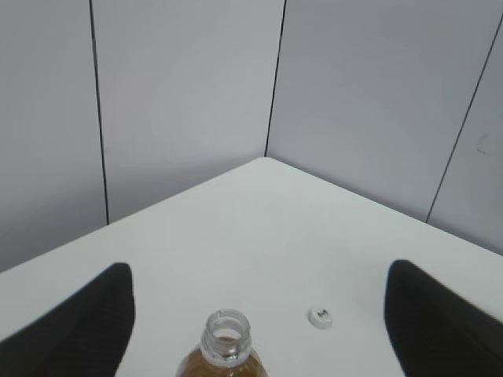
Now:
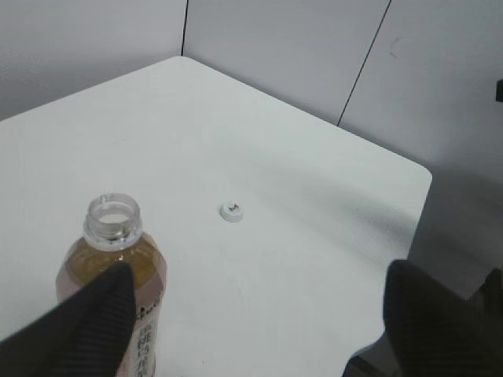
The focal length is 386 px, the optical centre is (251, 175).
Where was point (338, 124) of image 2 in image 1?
[427, 220]
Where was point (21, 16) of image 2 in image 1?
[137, 134]
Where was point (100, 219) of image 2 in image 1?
[214, 333]
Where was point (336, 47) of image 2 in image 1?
[419, 145]
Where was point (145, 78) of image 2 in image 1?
[233, 178]
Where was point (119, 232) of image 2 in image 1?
[232, 349]
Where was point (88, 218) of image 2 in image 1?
[206, 333]
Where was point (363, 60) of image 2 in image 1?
[449, 157]
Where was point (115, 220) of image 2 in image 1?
[227, 334]
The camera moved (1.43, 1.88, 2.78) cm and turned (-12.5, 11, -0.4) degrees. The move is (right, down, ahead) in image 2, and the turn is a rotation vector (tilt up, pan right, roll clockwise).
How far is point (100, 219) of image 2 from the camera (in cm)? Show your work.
Match in image 1: (214, 333)
Lens distortion: small
With the camera's turn undone = (214, 333) rotated by (12.5, -11, 0.4) degrees = (141, 245)
Parallax in x = 141 - 100 = 41 px
Pixels from centre = 141 - 251 = -110 px
Depth = (focal length * move right - pixels from centre * move ahead) / parallax = (386 * 1.43 - (-110) * 2.78) / 41 = (551.98 - (-305.8)) / 41 = 857.78 / 41 = 20.9 cm
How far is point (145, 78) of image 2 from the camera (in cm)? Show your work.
Match in image 1: (233, 178)
Lens distortion: small
With the camera's turn undone = (233, 178) rotated by (12.5, -11, 0.4) degrees = (156, 91)
Parallax in y = 91 - 78 = 13 px
Pixels from centre = 91 - 175 = -84 px
Depth = (focal length * move down - pixels from centre * move ahead) / parallax = (386 * 1.88 - (-84) * 2.78) / 13 = (725.68 - (-233.52)) / 13 = 959.2 / 13 = 73.8 cm
